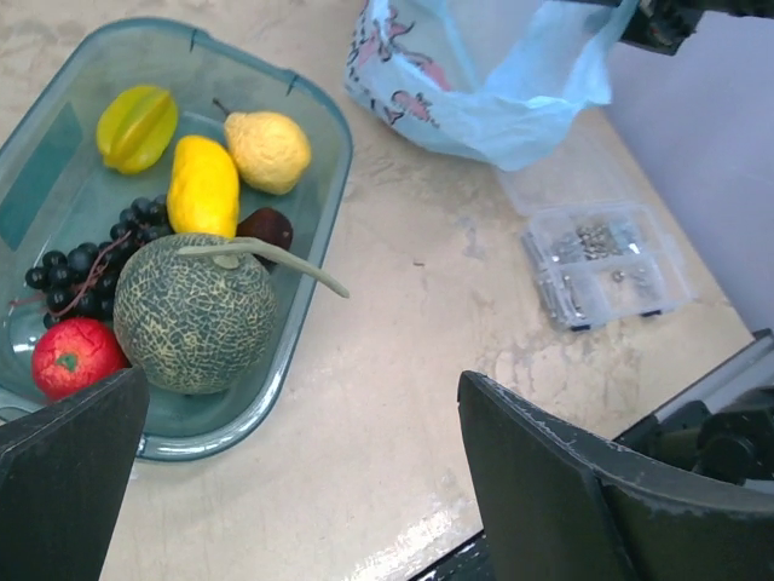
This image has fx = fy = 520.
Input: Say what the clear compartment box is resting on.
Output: The beige tabletop
Input: how far do I still have to push forward to be even with the red fruit at pixel (76, 357)
Give it in cm.
Output: 12.5 centimetres.
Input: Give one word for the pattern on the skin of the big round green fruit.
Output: Netted
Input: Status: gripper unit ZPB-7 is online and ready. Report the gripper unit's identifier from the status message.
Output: The gripper unit's identifier is ZPB-7.
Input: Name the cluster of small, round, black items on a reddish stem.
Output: A bunch of grapes
